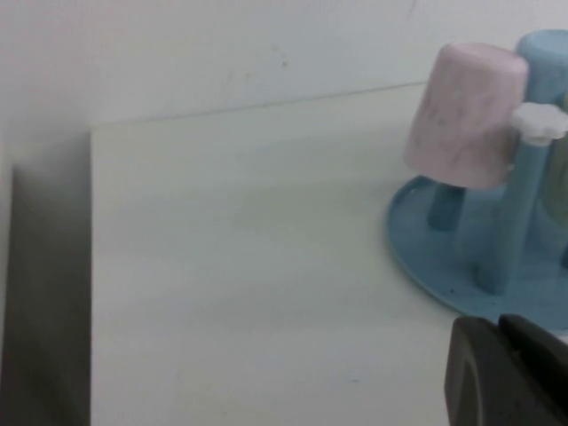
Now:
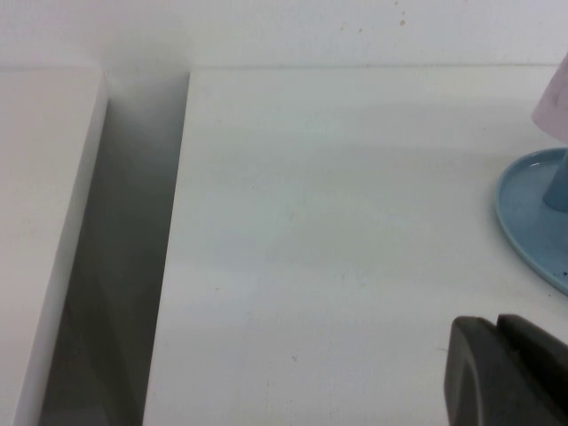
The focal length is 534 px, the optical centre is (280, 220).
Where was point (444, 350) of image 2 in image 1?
[353, 382]
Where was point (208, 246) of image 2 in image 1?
[130, 316]
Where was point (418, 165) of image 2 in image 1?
[317, 202]
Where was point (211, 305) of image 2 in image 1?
[141, 377]
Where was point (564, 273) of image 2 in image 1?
[451, 291]
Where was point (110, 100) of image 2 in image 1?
[15, 167]
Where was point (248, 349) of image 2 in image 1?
[180, 415]
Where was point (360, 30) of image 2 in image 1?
[250, 74]
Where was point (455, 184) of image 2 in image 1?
[351, 216]
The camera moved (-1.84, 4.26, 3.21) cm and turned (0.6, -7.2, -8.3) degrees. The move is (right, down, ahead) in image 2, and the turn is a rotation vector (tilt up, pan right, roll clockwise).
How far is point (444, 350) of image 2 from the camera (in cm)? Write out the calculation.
Same point in image 1: (353, 382)
Lens distortion: small
With the camera's turn undone = (353, 382) rotated by (-0.6, 7.2, 8.3) degrees = (398, 406)
Shift in y = 406 - 350 = 56 px
Pixels from centre = 406 - 220 = 186 px
Depth = (focal length * move down - pixels from centre * move ahead) / shift = (534 * 4.26 - 186 * 3.21) / 56 = (2274.84 - 597.06) / 56 = 1677.78 / 56 = 30.0 cm
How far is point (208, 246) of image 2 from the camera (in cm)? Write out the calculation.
Same point in image 1: (130, 316)
Lens distortion: small
With the camera's turn undone = (130, 316) rotated by (-0.6, 7.2, 8.3) degrees = (188, 302)
Shift in y = 302 - 246 = 56 px
Pixels from centre = 302 - 220 = 82 px
Depth = (focal length * move down - pixels from centre * move ahead) / shift = (534 * 4.26 - 82 * 3.21) / 56 = (2274.84 - 263.22) / 56 = 2011.62 / 56 = 35.9 cm
